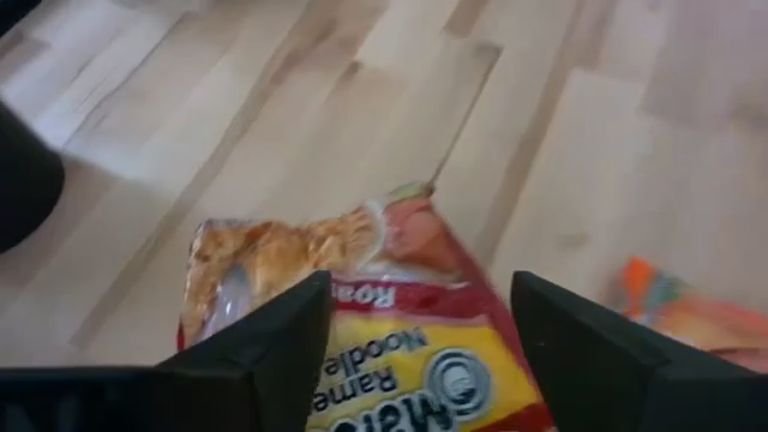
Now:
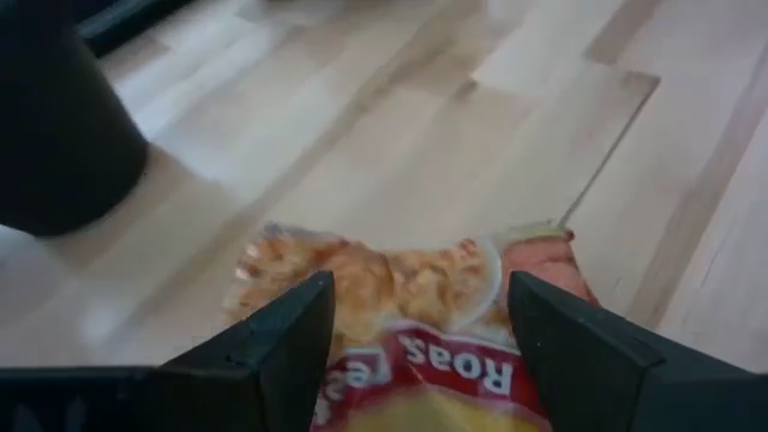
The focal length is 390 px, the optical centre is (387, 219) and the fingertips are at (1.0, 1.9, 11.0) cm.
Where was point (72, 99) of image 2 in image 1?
out of view
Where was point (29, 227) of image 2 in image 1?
out of view
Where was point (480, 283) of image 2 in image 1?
[371, 236]
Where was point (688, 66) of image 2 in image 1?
[521, 34]
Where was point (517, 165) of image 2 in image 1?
[398, 134]
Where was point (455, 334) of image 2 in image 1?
[355, 276]
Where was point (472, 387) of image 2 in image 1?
[367, 307]
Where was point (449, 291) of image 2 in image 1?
[347, 246]
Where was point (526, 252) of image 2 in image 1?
[400, 208]
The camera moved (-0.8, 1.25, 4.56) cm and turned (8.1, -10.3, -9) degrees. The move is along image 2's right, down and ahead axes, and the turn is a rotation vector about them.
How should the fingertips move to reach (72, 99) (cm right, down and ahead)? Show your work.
Match in image 1: out of view, so can't triangulate
Estimated depth ≈ 17.5 cm
Right of the camera ≈ -14.3 cm
Down from the camera ≈ -5.5 cm
From the fingertips = (right, down, depth) − fingertips = (-14.3, -5.5, 17.5) − (1.0, 1.9, 11.0) = (-15.3, -7.4, 6.5) cm
Between the fingers? no
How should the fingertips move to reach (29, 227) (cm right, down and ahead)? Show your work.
Match in image 1: out of view, so can't triangulate
Estimated depth ≈ 19.4 cm
Right of the camera ≈ -18.1 cm
Down from the camera ≈ 0.4 cm
From the fingertips = (right, down, depth) − fingertips = (-18.1, 0.4, 19.4) − (1.0, 1.9, 11.0) = (-19.1, -1.5, 8.4) cm
Between the fingers? no
